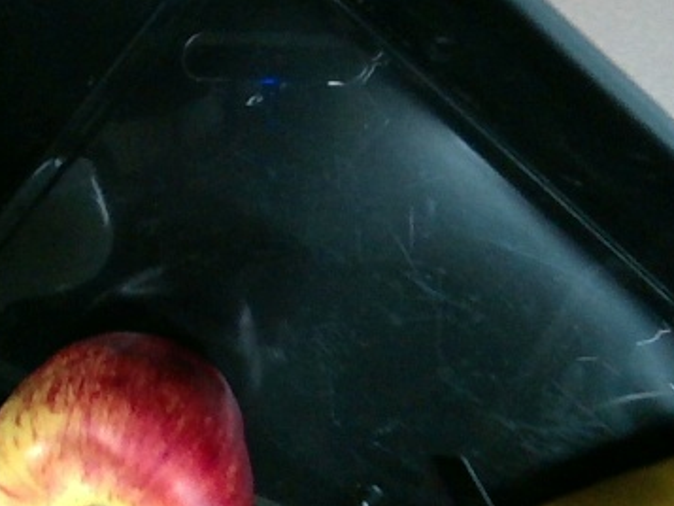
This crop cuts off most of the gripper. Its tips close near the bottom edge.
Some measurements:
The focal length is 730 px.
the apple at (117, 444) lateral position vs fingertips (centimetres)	left by 2
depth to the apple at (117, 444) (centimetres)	17
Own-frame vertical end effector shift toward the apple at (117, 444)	up
